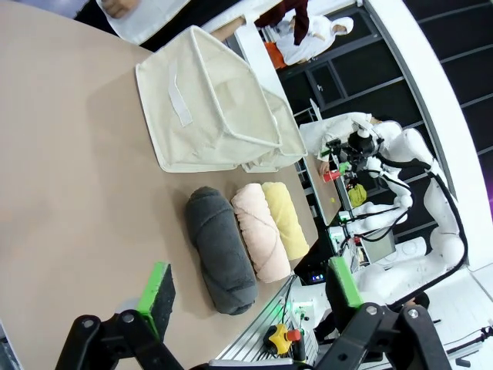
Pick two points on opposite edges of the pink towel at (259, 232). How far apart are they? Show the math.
Real span ≈ 20.9 cm
Edge pixels: (243, 187), (277, 280)
Span in pixels = √((277 − 243)² + (280 − 187)²) = 99 px
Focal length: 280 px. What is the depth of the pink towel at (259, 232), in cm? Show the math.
Depth = focal length × real span / span in pixels = 280 × 20.9 / 99 = 59.1 cm
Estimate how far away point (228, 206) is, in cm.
45.2
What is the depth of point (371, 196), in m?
4.182
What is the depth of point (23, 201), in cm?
22.2
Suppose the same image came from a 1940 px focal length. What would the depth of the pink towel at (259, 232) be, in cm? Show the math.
Depth = focal length × real span / span in pixels = 1940 × 20.9 / 99 = 409.6 cm
